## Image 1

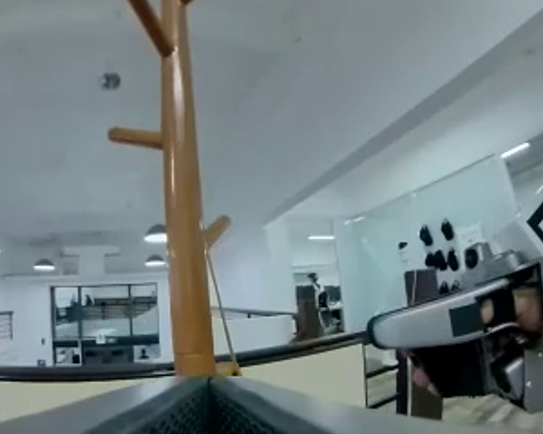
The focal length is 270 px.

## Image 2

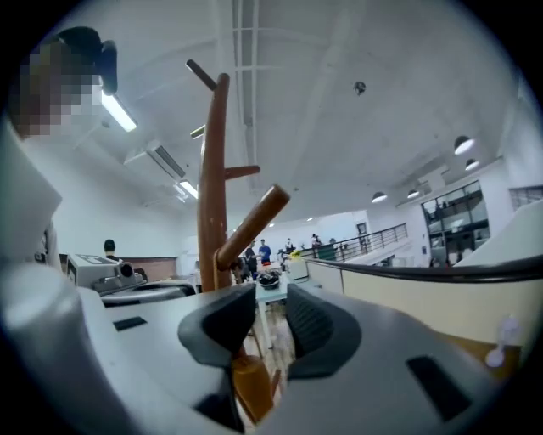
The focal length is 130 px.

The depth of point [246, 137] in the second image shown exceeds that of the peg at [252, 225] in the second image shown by 7.1 feet.
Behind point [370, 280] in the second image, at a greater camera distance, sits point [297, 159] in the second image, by 8.8 feet.
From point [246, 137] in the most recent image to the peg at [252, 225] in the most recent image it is 8.9 feet.
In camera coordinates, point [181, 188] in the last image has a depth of 8.2 feet.
